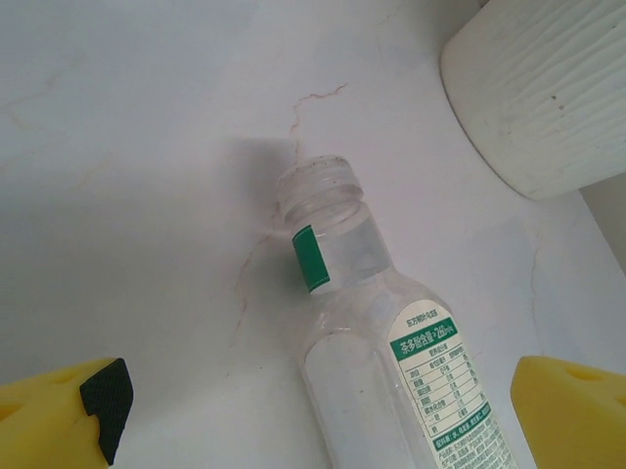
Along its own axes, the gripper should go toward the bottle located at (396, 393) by 28mm to the right and 39mm down.
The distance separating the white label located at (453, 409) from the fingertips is 72mm.
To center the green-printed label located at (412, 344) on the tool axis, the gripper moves 35mm to the right and 27mm down.
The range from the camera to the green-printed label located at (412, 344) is 143mm.
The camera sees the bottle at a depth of 137mm.
